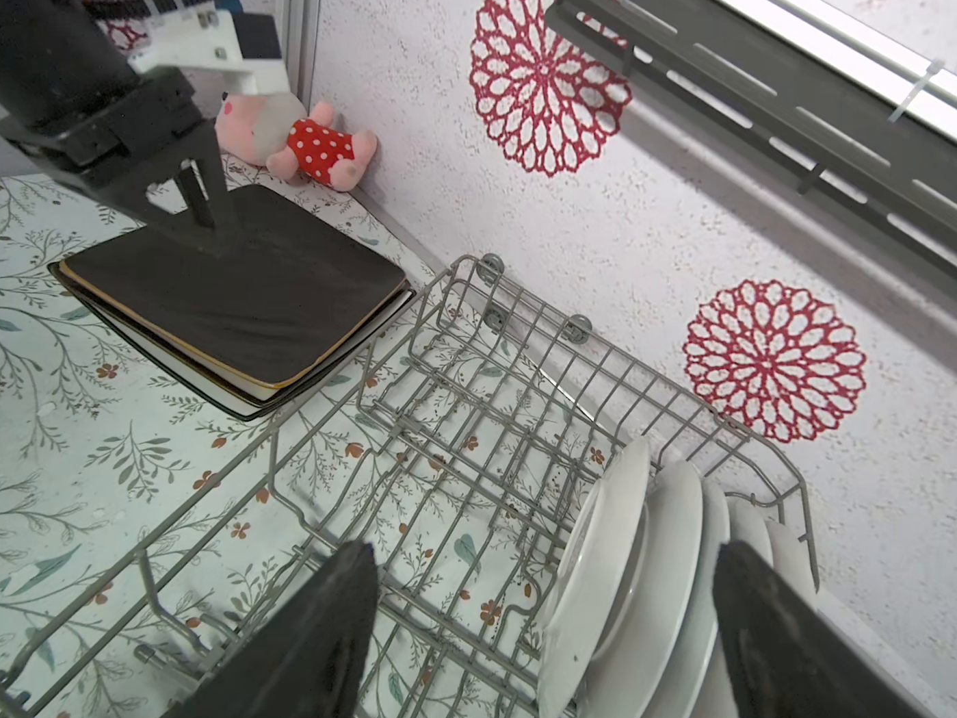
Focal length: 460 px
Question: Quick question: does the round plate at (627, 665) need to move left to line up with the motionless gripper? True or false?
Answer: true

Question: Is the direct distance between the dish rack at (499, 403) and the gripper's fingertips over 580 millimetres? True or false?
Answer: false

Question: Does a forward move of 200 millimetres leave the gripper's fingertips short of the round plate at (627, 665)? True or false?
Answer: false

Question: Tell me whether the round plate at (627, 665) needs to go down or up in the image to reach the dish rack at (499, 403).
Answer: up

